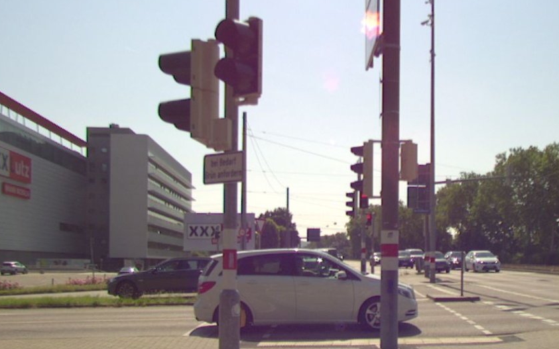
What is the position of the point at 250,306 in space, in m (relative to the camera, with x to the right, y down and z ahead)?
(-0.52, 2.34, 11.95)

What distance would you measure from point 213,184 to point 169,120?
0.59 meters

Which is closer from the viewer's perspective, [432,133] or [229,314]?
[229,314]

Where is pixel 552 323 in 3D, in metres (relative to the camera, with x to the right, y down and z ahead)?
(5.27, 2.77, 12.18)

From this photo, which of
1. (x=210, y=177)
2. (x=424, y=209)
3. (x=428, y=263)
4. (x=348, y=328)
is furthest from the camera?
(x=428, y=263)

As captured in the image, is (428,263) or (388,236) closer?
(388,236)

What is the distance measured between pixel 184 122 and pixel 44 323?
10.5 m

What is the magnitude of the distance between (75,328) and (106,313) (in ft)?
10.1

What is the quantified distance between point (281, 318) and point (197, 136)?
7.48m

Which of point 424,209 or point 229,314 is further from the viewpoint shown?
point 424,209

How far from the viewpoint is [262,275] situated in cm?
1208

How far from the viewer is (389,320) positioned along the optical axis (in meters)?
12.3

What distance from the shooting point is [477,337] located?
10.9 metres

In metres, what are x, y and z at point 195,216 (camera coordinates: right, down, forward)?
(-9.38, 4.69, 75.54)

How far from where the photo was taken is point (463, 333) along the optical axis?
1138cm

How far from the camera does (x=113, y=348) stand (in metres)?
9.76

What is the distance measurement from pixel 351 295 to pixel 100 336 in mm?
4445

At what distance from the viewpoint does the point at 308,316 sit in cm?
1201

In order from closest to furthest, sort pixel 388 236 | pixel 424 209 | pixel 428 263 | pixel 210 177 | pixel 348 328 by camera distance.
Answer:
pixel 210 177 → pixel 388 236 → pixel 348 328 → pixel 424 209 → pixel 428 263

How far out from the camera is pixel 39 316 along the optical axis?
15627mm

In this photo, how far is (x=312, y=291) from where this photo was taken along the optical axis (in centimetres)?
1200

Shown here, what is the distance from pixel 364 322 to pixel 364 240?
24.0 ft

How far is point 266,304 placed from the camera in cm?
1196
